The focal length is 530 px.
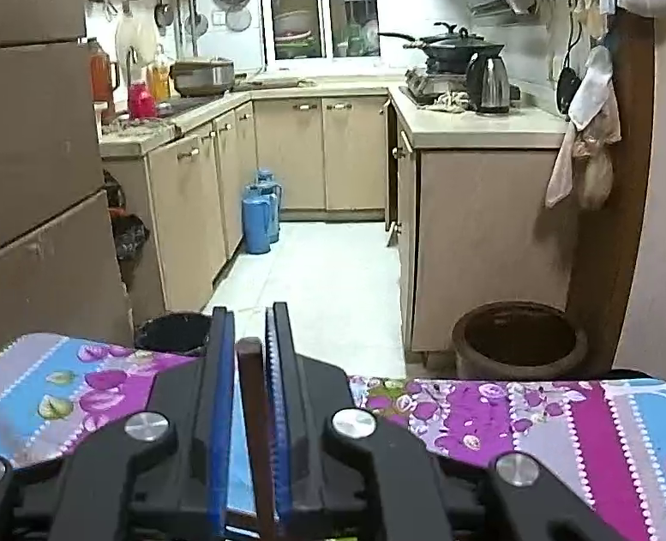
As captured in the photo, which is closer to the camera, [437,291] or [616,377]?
[616,377]

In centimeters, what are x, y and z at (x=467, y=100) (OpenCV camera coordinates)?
(50.4, -59.8, 180.4)

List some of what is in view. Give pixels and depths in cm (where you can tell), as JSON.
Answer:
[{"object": "black bin", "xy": [173, 332], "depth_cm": 160.8}, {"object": "floral cloth", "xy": [549, 429], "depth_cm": 45.4}, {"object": "brown crock", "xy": [519, 339], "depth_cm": 154.8}, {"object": "brown chopstick", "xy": [255, 437]}]

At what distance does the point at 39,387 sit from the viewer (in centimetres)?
50.7

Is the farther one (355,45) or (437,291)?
(355,45)

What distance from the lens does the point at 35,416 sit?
1.526 ft

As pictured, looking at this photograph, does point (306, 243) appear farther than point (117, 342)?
Yes

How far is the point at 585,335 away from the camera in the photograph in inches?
53.61

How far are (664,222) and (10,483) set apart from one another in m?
1.474

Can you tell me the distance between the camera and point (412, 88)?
7.039 ft

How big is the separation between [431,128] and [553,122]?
0.425 metres

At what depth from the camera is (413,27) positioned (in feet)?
10.038

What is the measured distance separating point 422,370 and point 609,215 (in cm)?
81.5

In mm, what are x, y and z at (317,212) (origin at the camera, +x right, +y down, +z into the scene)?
(-92, -350, 3160)

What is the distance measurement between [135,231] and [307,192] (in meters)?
1.622

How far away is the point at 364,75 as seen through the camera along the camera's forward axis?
3.012 m

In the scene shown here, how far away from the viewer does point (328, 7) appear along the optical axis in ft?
10.304

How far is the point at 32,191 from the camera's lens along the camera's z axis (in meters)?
0.879
